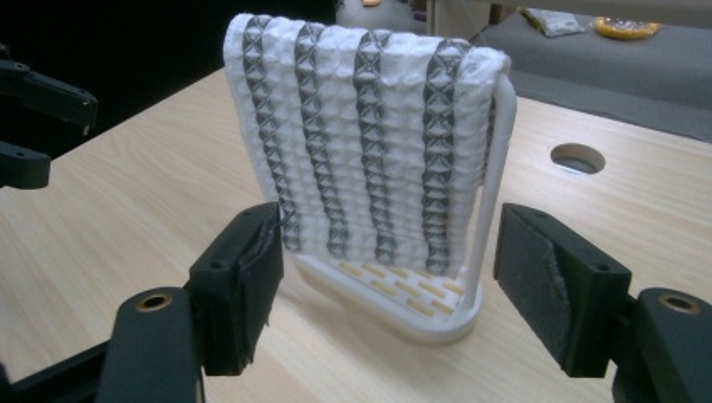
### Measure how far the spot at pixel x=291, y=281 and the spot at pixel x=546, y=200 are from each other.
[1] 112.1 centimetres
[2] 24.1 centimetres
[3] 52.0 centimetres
2

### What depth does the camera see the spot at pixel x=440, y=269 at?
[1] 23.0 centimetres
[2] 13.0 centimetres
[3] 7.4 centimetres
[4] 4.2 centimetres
1

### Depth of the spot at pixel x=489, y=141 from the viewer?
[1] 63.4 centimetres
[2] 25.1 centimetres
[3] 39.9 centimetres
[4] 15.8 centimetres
4

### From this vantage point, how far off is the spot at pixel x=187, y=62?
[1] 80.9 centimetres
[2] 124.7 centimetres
2

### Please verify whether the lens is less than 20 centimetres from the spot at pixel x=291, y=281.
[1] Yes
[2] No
2

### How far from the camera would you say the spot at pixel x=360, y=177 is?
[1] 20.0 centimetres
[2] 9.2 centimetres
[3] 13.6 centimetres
1

